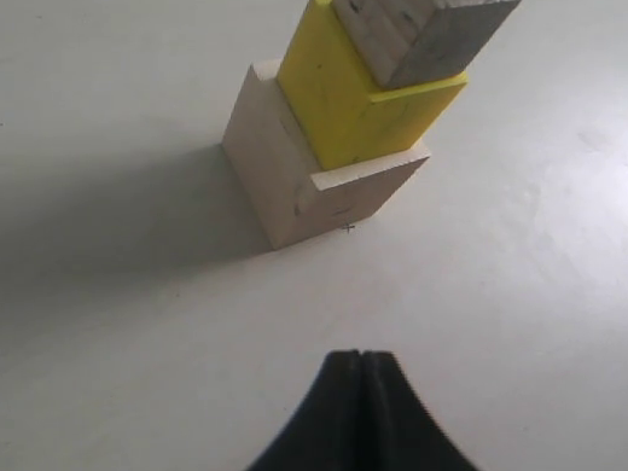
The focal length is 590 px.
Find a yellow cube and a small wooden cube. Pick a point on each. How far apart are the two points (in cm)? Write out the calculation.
Yellow cube: pixel (353, 120), depth: about 27.1 cm
Small wooden cube: pixel (302, 201), depth: about 31.4 cm
Difference across the image: about 4.4 cm
Depth difference = 31.4 - 27.1 = 4.3 cm
Distance = sqrt(difference across the image^2 + depth difference^2) = sqrt(4.4^2 + 4.3^2) = 6.2 cm
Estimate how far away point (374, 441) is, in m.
0.088
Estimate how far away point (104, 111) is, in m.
0.356
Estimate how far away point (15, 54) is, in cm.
34.8
